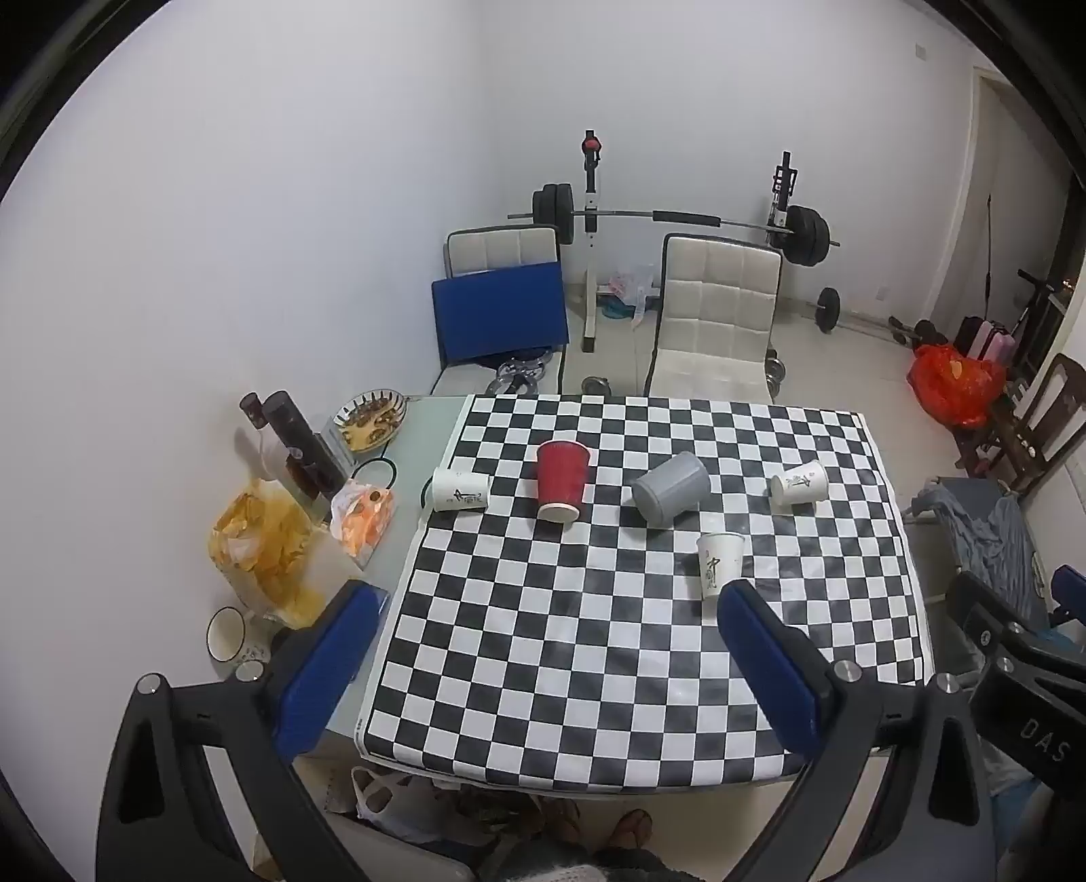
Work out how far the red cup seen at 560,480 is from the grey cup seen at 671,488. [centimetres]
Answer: 17.0 cm
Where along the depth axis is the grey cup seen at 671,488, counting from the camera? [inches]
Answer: 23.8 in
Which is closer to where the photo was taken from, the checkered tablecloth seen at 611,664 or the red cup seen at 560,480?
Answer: the checkered tablecloth
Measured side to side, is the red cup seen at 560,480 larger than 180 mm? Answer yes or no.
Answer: no
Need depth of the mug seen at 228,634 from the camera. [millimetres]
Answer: 476 mm
